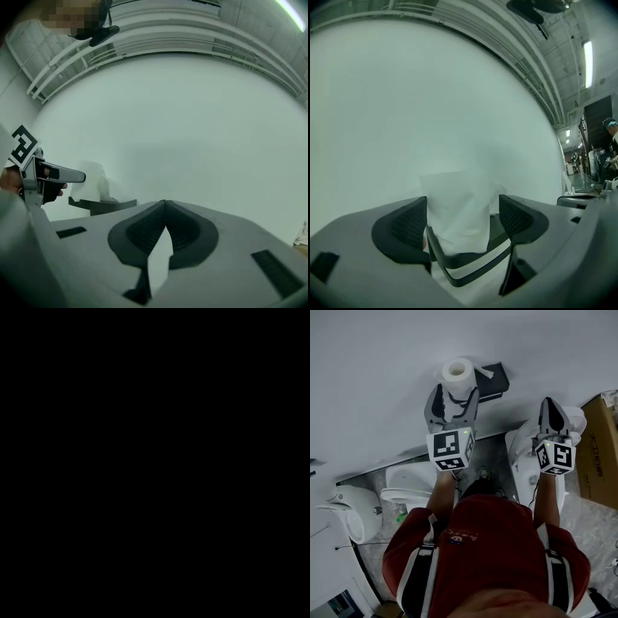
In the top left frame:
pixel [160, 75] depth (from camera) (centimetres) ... 45.5
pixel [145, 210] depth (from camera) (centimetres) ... 7.7
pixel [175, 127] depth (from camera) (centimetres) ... 29.9
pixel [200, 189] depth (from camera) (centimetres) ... 22.6
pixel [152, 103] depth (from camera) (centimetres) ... 35.7
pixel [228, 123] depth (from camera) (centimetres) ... 28.1
